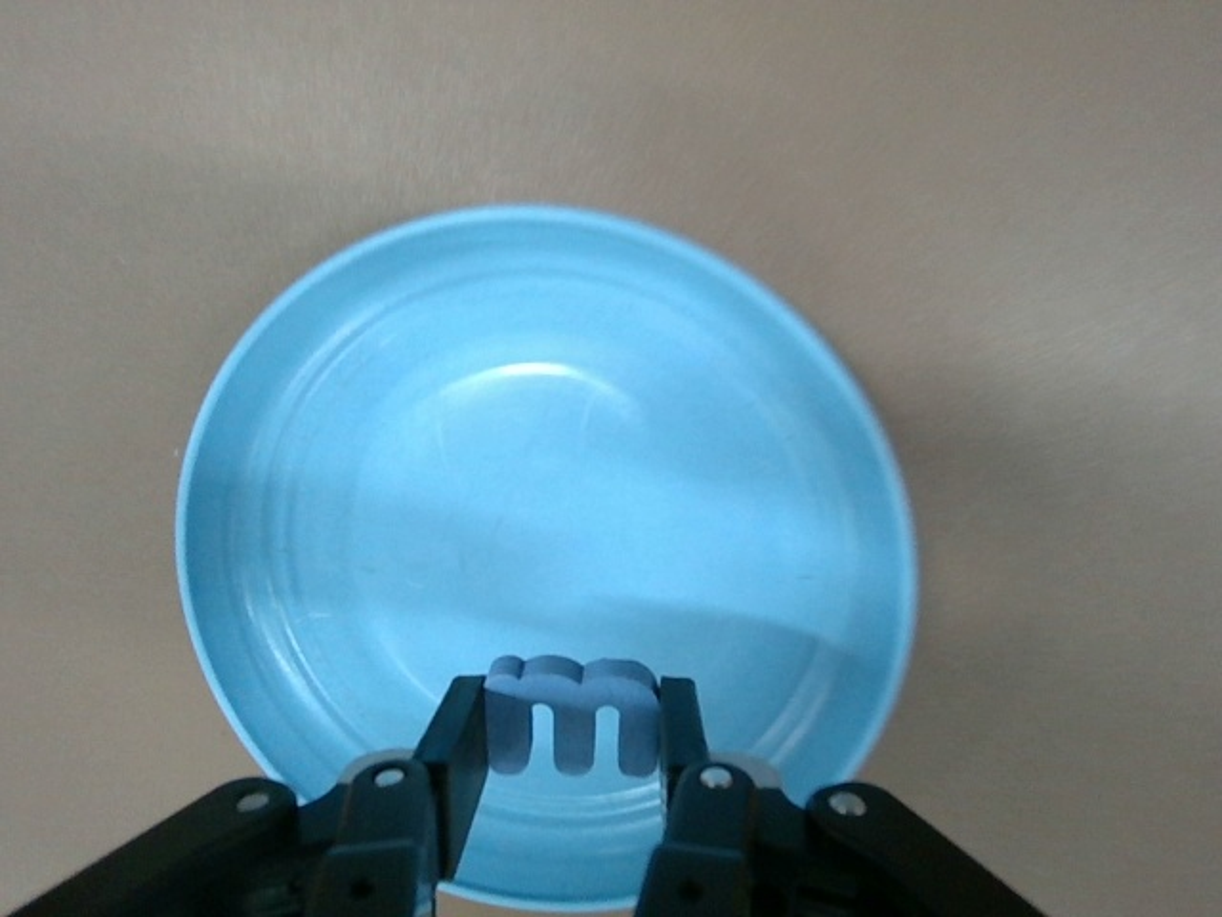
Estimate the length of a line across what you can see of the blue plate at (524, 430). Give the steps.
Actual size ≈ 19.0 cm
Edges: (180, 502), (904, 502)
Size in the image = 904 - 180 = 724 px
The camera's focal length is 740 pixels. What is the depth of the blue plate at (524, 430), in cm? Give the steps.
Distance from the camera = focal length × actual size / size in the image = 740 × 19.0 / 724 = 19.4 cm
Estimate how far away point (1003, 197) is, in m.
0.189
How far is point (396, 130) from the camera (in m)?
0.199
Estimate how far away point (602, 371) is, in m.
0.203
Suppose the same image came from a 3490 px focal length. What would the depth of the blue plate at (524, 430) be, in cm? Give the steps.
Distance from the camera = focal length × actual size / size in the image = 3490 × 19.0 / 724 = 91.6 cm
